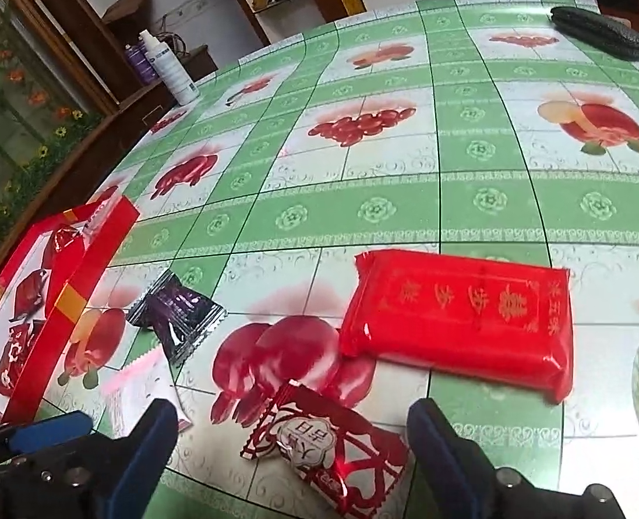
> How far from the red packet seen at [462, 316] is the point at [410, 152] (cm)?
14.6 centimetres.
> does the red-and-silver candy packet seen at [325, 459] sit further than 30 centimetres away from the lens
Nope.
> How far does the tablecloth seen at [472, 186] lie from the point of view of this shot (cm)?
20.0 centimetres.
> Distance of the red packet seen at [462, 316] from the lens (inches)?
5.3 inches.
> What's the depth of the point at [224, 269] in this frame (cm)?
23.2 centimetres.
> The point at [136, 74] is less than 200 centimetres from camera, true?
Yep.
